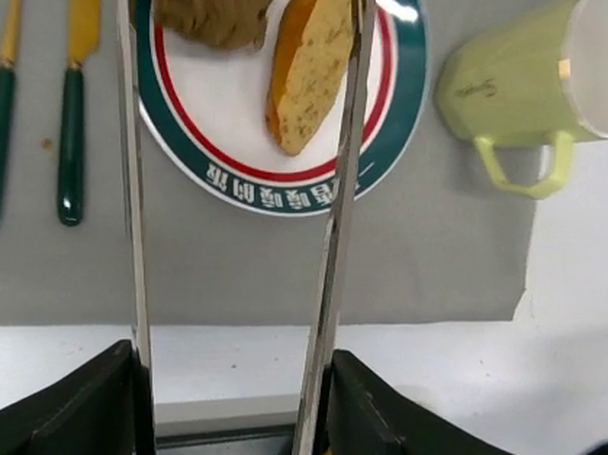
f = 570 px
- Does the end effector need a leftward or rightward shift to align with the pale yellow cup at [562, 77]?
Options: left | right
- right
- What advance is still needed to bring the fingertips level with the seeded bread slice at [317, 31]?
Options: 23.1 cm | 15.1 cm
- 23.1 cm
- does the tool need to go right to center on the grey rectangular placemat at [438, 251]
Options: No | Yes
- Yes
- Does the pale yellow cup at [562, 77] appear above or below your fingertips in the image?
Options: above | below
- above
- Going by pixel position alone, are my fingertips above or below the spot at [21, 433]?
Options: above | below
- above
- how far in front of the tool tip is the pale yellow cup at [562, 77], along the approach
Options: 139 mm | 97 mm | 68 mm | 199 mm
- 199 mm
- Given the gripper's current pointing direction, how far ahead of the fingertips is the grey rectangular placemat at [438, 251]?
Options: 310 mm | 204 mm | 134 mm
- 204 mm
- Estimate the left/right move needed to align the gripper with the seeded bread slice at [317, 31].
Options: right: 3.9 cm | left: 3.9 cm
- right: 3.9 cm
